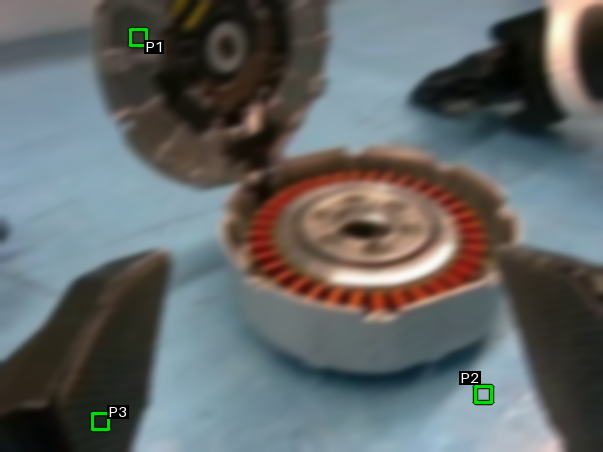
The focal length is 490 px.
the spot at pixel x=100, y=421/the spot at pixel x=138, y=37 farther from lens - The spot at pixel x=138, y=37
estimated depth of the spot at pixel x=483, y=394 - 142 mm
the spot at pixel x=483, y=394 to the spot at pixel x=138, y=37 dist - 143 mm
